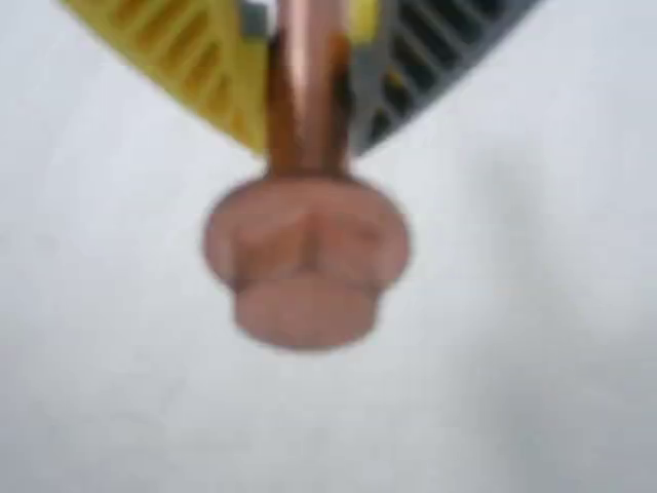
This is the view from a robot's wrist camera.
How far away does the copper bolt at <306, 262> sit from the point where this was shot?
A) 12 centimeters B) 6 centimeters C) 3 centimeters
B
What's the camera depth reading for the point at <326, 79>?
A) 3 centimeters B) 5 centimeters C) 8 centimeters D) 2 centimeters
C
Farther one, the point at <485, 227> or the point at <354, 101>?
A) the point at <354, 101> B) the point at <485, 227>
B
Please verify whether the lens is less than 3.1 centimeters from the point at <182, 90>.
A) No B) Yes
A
Camera-to-point at <645, 152> range?
A) 18 centimeters B) 9 centimeters C) 34 centimeters D) 5 centimeters
A
